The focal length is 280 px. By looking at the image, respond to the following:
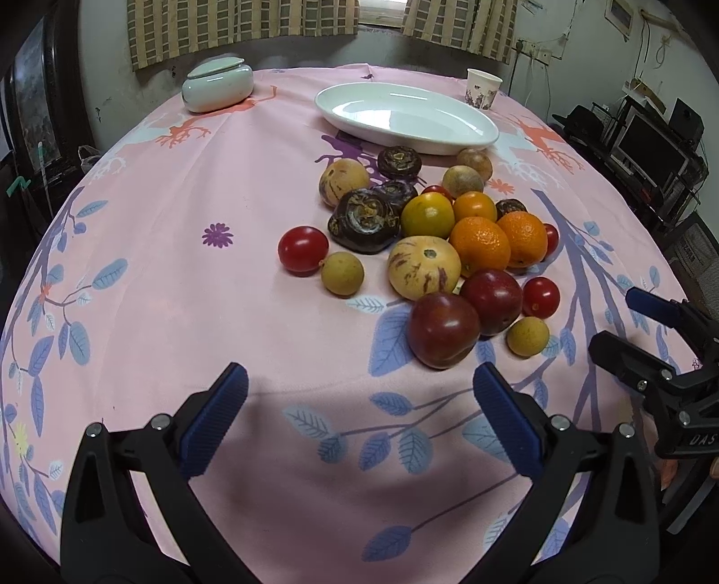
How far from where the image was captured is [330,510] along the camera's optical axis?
96 mm

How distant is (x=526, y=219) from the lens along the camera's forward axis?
0.583 feet

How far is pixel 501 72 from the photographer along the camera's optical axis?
84.3 cm

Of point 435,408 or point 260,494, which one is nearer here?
point 260,494

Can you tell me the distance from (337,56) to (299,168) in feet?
3.182

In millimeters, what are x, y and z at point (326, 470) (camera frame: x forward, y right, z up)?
(109, -16, -87)

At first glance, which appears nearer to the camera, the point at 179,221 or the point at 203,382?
the point at 203,382

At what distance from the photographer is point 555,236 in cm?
19.4

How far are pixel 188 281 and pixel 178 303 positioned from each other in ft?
0.060

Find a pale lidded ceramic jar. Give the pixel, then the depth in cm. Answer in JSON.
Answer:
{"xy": [218, 84], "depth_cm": 32.7}

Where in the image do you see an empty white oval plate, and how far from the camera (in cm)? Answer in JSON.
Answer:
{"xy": [407, 113], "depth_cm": 35.7}

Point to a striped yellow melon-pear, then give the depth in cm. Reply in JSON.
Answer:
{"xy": [423, 267], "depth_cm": 15.2}

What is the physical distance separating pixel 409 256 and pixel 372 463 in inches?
4.47

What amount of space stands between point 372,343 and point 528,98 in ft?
4.838

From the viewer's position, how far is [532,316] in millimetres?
164

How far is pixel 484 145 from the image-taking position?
0.267m

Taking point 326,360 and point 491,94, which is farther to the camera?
point 491,94

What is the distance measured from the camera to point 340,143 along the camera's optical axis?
275mm

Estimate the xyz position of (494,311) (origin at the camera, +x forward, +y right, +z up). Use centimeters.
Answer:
(14.3, 7.6, -1.5)

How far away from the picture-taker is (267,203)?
21.5cm
